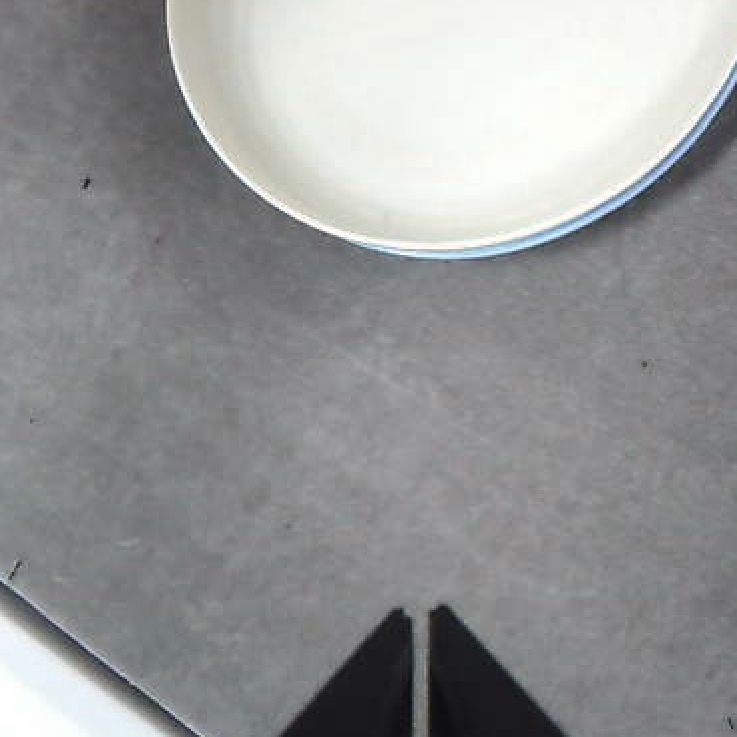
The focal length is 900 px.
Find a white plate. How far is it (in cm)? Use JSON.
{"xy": [458, 71], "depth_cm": 33.3}
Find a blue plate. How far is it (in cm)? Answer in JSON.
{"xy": [711, 113], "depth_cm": 28.5}
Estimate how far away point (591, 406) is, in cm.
30.7
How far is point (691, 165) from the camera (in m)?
0.310
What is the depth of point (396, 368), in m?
0.329
